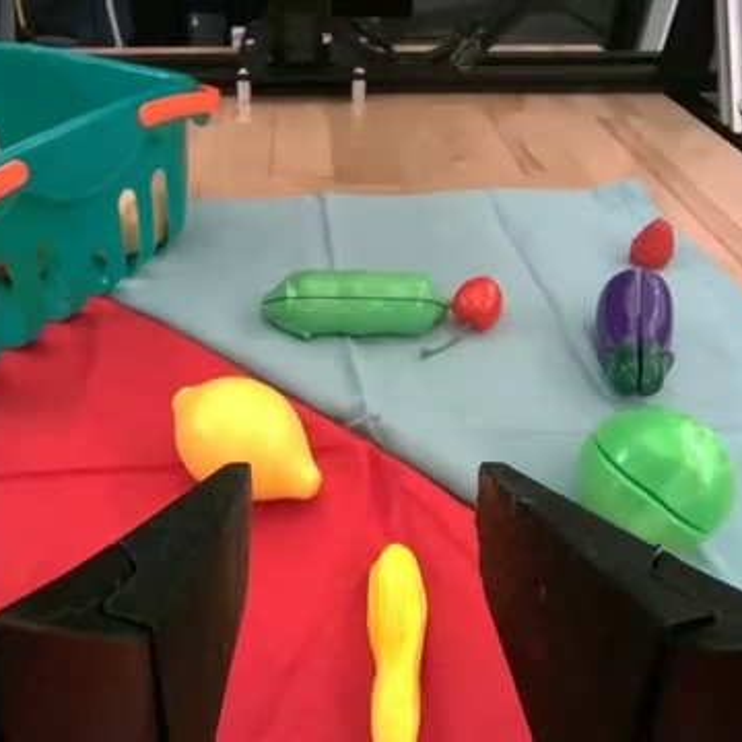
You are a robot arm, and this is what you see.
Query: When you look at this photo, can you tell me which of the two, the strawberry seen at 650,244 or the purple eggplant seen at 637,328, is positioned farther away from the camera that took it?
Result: the strawberry
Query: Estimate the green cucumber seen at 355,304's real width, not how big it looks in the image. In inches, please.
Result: 1.2 in
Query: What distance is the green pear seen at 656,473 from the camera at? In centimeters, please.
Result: 20.9 cm
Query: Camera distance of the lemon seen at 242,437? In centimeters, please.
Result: 23.1 cm
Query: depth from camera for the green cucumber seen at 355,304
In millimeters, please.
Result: 312 mm
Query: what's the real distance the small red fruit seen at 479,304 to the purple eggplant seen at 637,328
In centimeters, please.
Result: 7.0 cm
